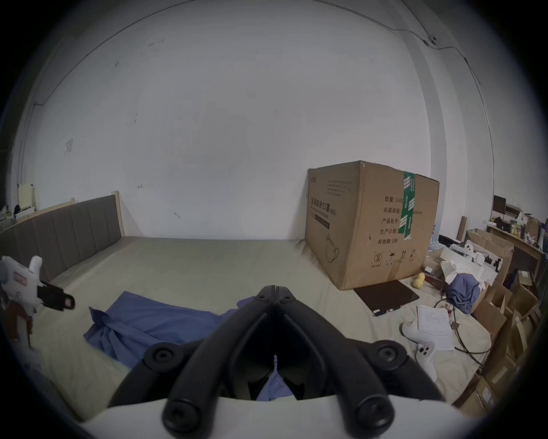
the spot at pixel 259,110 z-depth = 92.2 cm
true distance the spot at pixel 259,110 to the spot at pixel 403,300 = 129.8 cm
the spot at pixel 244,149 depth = 98.1 cm
